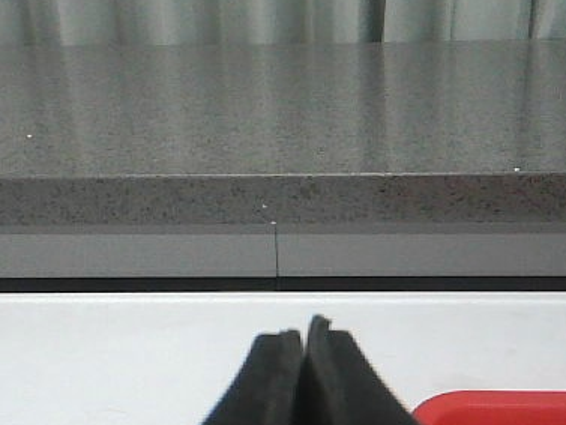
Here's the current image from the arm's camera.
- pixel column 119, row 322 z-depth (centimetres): 54.5
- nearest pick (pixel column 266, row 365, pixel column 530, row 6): pixel column 266, row 365
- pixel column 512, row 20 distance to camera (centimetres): 106.6
